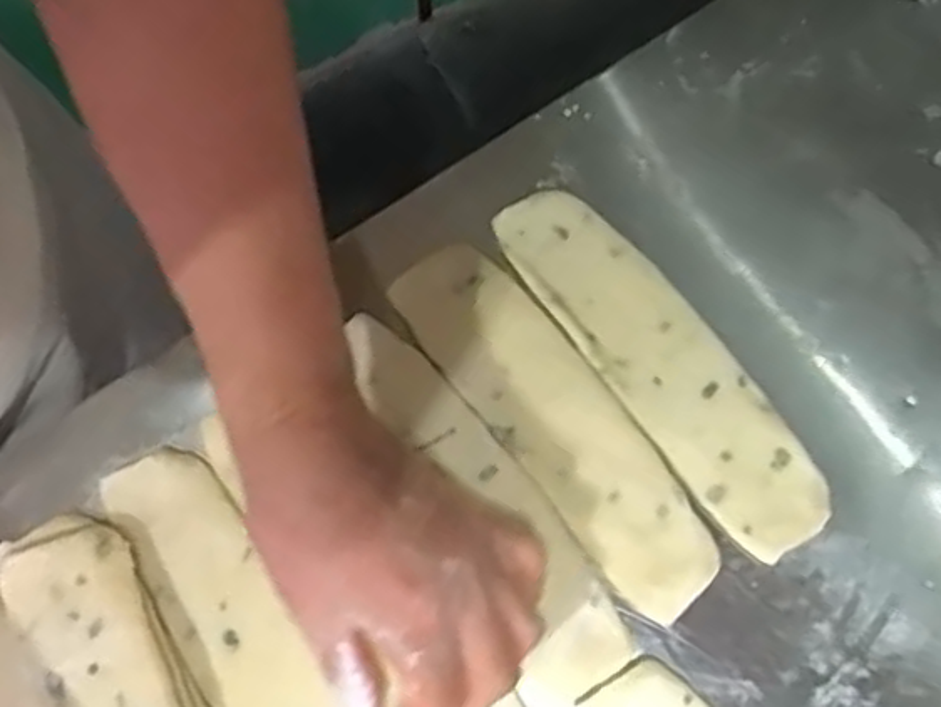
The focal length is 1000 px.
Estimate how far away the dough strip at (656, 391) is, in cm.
47.9
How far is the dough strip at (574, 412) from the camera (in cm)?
46.7
